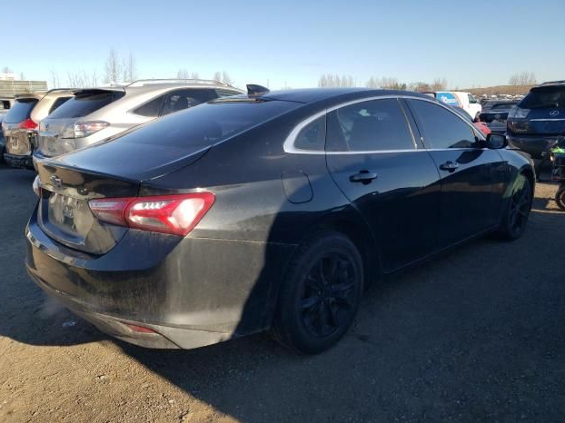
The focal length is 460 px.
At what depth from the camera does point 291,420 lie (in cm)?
238

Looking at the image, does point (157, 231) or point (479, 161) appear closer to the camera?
point (157, 231)

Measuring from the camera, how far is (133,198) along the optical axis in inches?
90.7

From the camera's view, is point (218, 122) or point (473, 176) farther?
point (473, 176)

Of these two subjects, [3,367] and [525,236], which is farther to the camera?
[525,236]

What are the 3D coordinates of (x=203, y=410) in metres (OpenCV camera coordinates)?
(-0.42, 1.07, 2.46)

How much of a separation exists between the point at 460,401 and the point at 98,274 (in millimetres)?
2040

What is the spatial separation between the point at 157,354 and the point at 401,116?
2.56m

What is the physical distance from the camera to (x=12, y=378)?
2755 mm

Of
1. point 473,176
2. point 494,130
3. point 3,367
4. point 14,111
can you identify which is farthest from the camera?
point 494,130

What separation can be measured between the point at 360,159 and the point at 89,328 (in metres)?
2.29

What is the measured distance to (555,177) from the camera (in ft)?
21.2

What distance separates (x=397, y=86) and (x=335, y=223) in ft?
114

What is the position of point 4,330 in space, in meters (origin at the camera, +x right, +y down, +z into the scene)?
(-1.99, 0.86, 3.30)

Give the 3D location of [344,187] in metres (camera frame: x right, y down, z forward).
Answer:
(0.40, -0.16, 2.98)

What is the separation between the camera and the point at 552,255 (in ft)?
15.2

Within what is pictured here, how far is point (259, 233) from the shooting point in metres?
2.50

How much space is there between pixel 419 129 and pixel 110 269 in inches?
106

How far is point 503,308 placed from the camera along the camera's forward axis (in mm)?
3555

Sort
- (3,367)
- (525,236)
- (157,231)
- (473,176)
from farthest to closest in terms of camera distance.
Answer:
(525,236), (473,176), (3,367), (157,231)

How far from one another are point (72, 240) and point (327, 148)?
1.65 m

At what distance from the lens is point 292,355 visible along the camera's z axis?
9.79ft

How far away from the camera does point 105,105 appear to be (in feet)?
21.1
